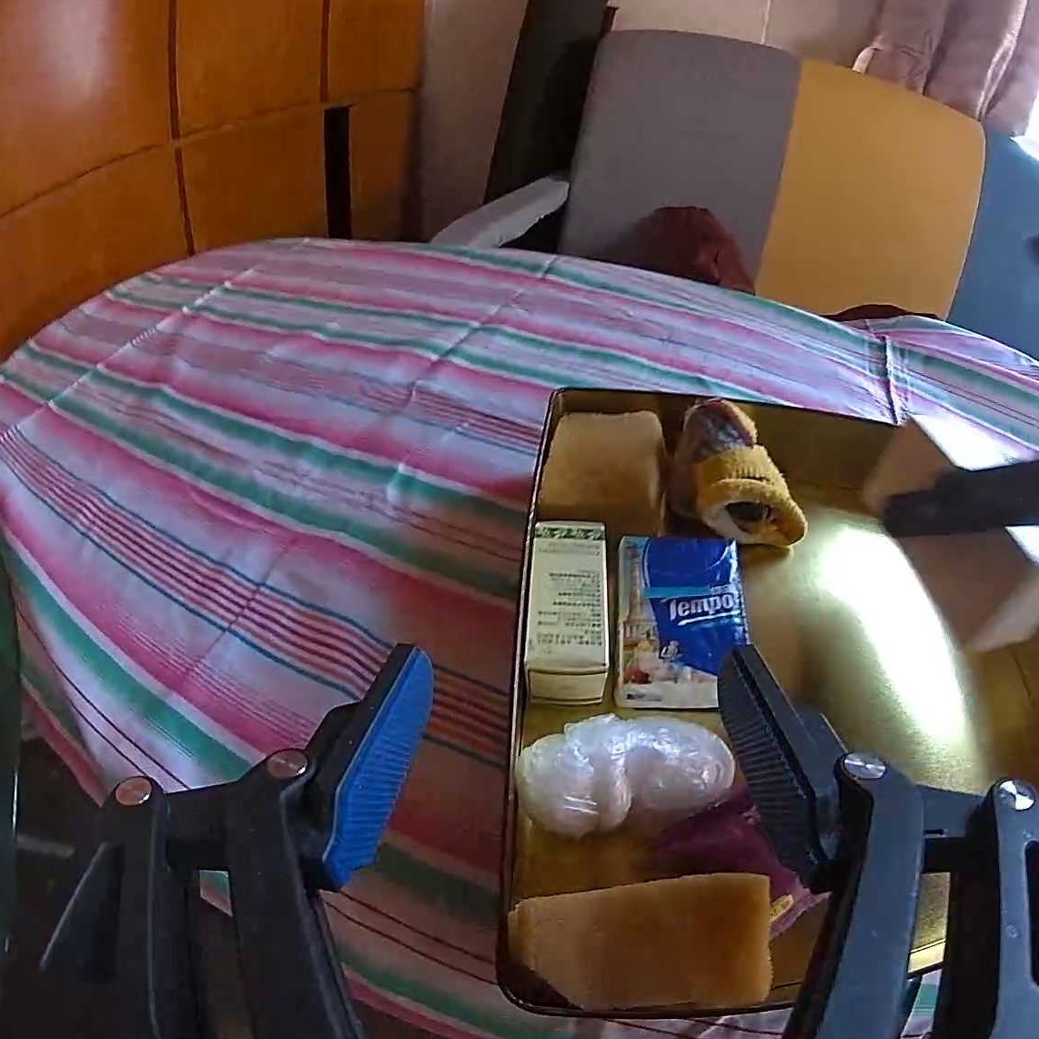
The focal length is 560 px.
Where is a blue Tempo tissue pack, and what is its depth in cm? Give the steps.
Pixel: (682, 620)
Opposite edges: (618, 621), (746, 623)
Size in pixels = √((746 − 618)² + (623 − 621)²) = 128 px
Actual size ≈ 5.1 cm
Depth = focal length × actual size / size in pixels = 560 × 5.1 / 128 = 22.3 cm
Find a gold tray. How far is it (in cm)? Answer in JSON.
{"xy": [887, 688], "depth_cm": 22.4}
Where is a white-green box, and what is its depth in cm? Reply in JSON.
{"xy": [569, 610], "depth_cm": 20.8}
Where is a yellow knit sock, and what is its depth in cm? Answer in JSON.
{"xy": [737, 474], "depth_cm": 24.9}
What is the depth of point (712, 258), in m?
0.827
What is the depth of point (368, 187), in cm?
102.1
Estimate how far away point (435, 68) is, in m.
1.033
